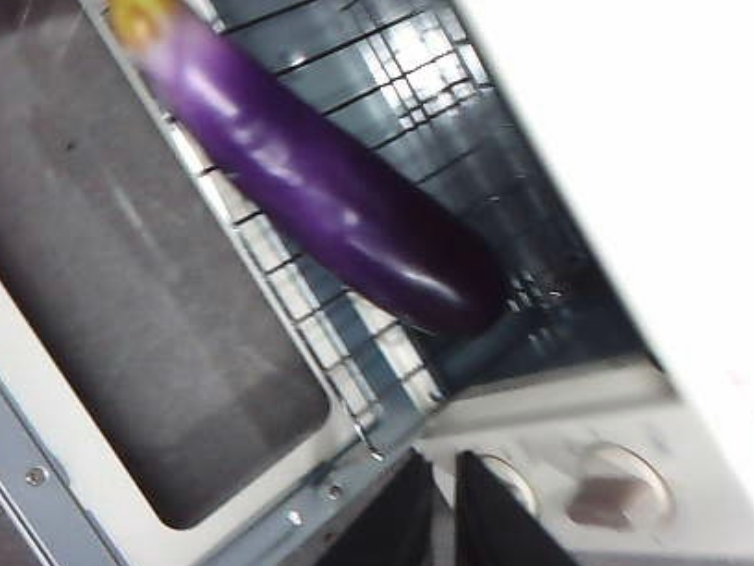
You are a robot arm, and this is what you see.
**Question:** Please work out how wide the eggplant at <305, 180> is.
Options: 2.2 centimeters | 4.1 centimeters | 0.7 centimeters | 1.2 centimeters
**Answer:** 4.1 centimeters

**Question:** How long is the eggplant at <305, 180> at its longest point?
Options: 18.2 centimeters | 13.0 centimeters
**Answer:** 18.2 centimeters

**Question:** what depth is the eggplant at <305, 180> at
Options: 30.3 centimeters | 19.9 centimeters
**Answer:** 30.3 centimeters

